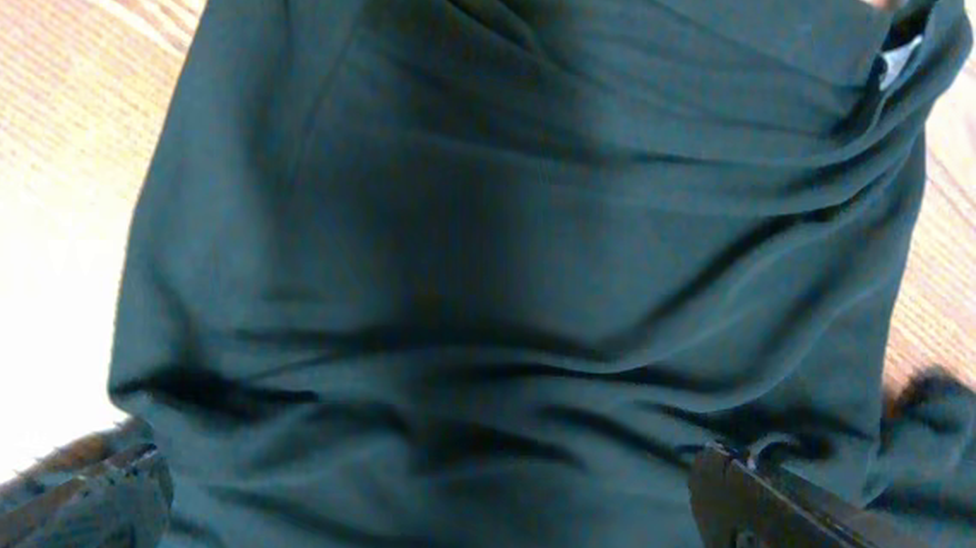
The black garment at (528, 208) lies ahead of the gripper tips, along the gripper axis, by 0.189m.
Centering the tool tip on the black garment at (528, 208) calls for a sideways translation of 0.047m to the right.
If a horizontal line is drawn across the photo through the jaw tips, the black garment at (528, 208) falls above it.
